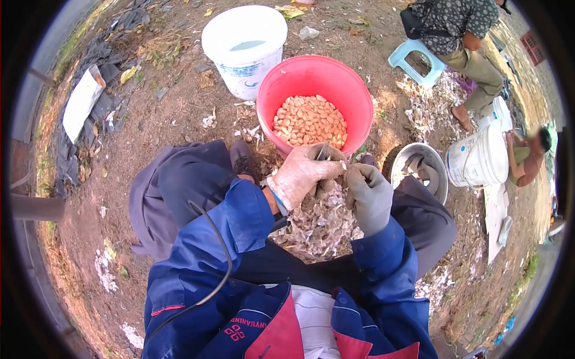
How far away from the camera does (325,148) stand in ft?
1.024

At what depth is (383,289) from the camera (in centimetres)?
27.1

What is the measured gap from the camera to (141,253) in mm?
646

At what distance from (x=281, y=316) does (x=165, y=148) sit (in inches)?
32.64

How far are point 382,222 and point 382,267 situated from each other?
9.3cm

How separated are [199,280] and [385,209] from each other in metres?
0.328

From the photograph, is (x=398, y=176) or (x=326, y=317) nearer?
(x=326, y=317)

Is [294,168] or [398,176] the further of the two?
[398,176]

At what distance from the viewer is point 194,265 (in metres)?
0.238

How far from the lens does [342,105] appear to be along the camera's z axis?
0.593 m

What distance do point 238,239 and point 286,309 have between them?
14.5 cm

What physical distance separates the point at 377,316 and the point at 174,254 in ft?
1.314

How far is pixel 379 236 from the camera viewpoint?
0.913 ft

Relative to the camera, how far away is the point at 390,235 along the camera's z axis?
0.278 meters

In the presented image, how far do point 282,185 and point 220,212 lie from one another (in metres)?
0.123

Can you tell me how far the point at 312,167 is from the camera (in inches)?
11.24

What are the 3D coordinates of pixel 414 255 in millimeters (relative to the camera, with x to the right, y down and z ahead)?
(256, 171, 286)

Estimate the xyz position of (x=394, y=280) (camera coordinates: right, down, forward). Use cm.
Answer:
(20.2, 21.0, 26.9)

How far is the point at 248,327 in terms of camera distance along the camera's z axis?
0.167m

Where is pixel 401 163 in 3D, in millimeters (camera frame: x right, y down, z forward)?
(533, -43, 761)
